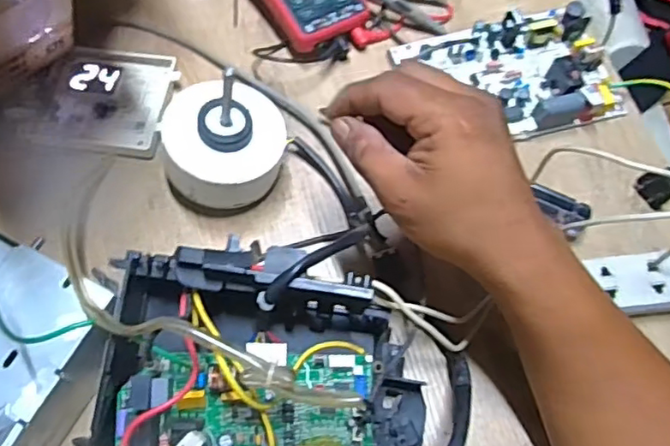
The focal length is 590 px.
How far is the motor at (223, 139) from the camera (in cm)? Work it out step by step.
Edges: (220, 79), (220, 215)
Actual size ≈ 10.1 cm
Size in the image = 215 - 79 = 136 px
Distance = focal length · actual size / size in the image = 590 · 10.1 / 136 = 43.8 cm
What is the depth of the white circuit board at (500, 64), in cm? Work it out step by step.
Edges: (394, 66), (588, 16)
Actual size ≈ 16.7 cm
Size in the image = √((588 - 394)² + (66 - 16)²) = 200 px
Distance = focal length · actual size / size in the image = 590 · 16.7 / 200 = 49.3 cm
